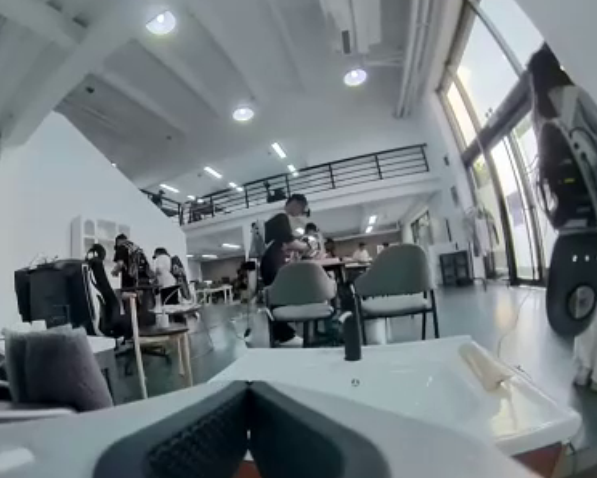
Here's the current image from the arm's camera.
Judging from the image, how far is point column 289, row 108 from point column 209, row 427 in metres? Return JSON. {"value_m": 6.25}
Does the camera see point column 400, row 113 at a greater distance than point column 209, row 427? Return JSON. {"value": true}
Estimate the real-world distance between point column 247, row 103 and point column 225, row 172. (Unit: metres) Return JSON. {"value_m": 1.92}
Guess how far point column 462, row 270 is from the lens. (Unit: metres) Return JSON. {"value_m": 4.60}
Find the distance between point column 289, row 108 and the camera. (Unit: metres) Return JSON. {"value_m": 5.46}
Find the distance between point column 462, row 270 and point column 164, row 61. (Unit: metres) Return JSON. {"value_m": 7.08}
